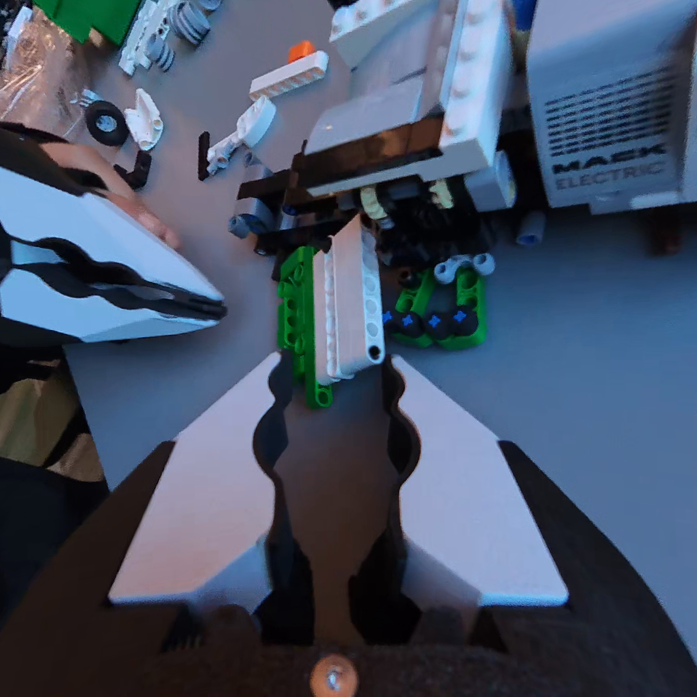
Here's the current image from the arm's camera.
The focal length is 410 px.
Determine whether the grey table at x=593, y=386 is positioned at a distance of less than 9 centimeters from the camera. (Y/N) N
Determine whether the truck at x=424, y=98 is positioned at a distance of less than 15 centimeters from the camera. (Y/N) Y
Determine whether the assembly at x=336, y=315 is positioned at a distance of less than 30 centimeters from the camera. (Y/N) Y
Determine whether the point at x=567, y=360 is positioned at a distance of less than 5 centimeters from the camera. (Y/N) N
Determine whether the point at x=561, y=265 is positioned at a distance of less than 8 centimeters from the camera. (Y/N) N
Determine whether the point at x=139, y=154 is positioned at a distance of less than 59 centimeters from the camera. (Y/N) Y
